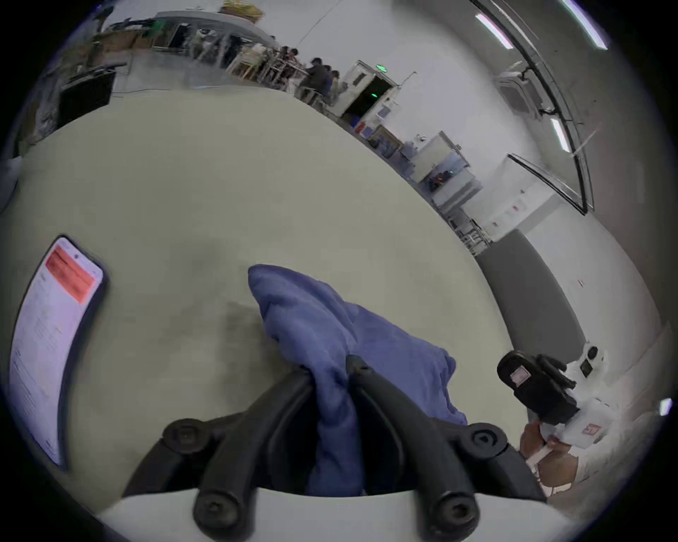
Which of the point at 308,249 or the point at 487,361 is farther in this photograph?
the point at 487,361

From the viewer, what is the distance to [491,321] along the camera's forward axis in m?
0.731

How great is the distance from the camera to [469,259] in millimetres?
1211

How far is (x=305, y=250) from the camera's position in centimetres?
24.2

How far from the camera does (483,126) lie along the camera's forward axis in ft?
15.001

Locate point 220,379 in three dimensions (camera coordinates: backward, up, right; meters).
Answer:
(-0.116, -0.079, -0.087)

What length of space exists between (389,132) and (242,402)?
6970mm

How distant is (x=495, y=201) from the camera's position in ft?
21.037

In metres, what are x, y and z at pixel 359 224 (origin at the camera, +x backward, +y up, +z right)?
(-0.373, 0.091, 0.039)

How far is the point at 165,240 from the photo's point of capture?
0.137 meters

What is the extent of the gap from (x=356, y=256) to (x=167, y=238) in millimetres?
248

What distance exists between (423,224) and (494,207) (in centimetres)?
893.1

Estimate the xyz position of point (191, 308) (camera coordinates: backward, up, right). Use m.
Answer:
(-0.129, -0.029, -0.116)

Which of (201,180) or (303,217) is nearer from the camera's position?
(201,180)

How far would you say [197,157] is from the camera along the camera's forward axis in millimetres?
208

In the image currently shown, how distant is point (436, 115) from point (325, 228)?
24.792 feet

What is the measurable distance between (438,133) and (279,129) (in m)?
7.387

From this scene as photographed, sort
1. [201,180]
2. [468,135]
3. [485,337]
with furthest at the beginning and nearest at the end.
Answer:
[468,135]
[485,337]
[201,180]

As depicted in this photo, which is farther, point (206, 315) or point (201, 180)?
point (201, 180)

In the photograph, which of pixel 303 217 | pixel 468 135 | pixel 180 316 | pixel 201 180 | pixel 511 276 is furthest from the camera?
pixel 468 135

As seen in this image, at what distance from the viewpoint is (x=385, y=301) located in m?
0.286

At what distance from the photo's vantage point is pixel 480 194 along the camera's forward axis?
640.3 cm

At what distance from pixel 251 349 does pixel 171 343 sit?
0.212 feet
